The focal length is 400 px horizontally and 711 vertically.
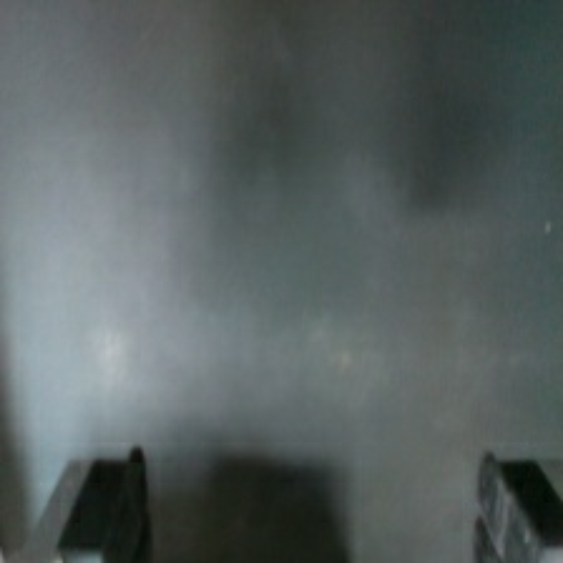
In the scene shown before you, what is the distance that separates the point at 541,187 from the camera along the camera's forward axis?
10.4 cm

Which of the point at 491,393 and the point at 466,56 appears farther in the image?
the point at 491,393

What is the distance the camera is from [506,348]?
0.117 metres

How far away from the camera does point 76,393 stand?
0.122m

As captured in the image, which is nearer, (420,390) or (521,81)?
(521,81)

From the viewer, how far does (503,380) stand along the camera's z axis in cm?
12.0

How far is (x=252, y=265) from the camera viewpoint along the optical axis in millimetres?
110

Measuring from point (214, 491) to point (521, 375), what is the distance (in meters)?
0.098

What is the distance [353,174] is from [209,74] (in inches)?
1.52

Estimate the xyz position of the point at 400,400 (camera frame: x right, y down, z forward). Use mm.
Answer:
(36, 21, 122)

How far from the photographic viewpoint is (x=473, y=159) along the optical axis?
4.02 inches

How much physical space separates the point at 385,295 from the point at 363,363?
0.014 metres

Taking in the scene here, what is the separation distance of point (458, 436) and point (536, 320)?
0.030 m

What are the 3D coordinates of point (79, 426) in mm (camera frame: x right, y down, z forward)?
(-65, 26, 125)

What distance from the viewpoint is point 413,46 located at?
9.5 centimetres

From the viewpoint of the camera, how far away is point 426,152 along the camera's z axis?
0.333 ft

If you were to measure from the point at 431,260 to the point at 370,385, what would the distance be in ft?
0.092

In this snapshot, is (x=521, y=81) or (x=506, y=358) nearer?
(x=521, y=81)

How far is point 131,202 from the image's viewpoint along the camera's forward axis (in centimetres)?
10.5

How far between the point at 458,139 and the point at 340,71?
3.2 centimetres

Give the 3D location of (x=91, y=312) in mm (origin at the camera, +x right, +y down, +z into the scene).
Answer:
(-55, 6, 114)
